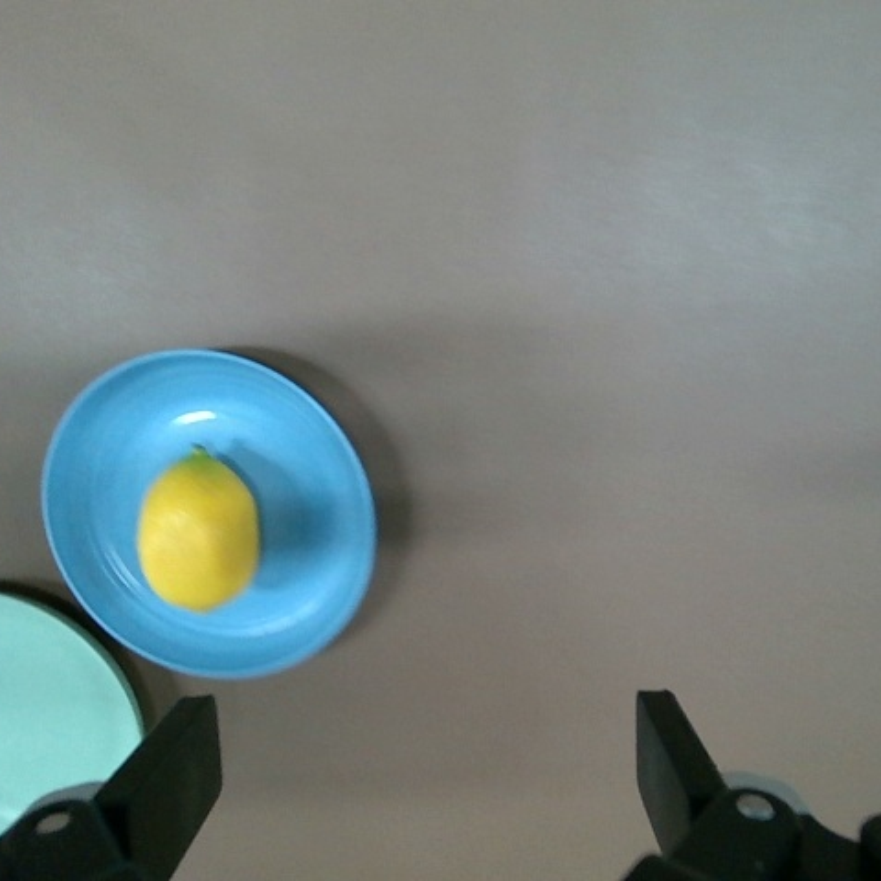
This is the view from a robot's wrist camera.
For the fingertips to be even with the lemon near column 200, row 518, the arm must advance 21 cm.
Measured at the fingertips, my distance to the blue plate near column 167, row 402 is 31 cm.
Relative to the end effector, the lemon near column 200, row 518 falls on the left.
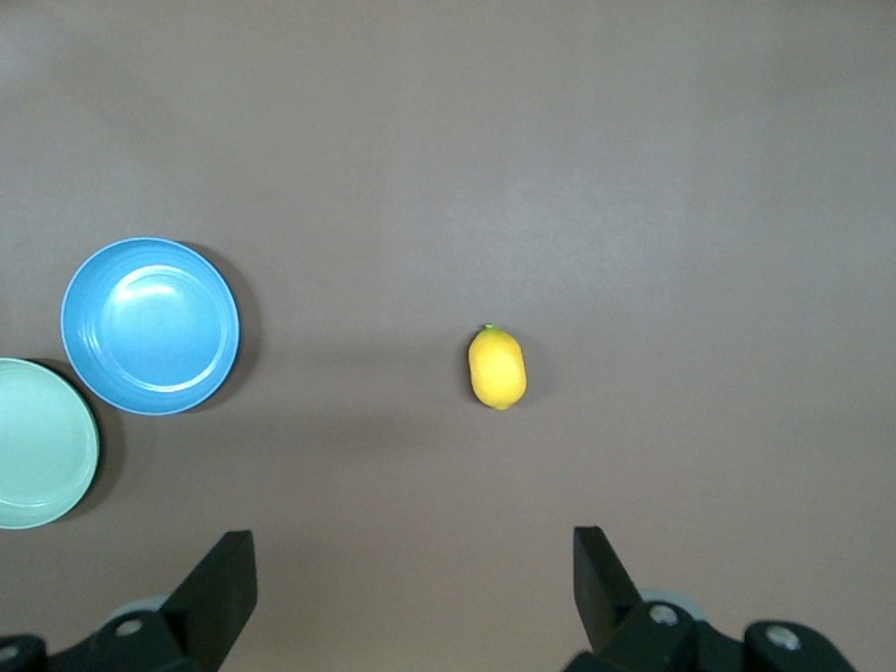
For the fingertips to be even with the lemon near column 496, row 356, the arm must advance 40 cm.
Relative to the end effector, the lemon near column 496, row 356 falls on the right.
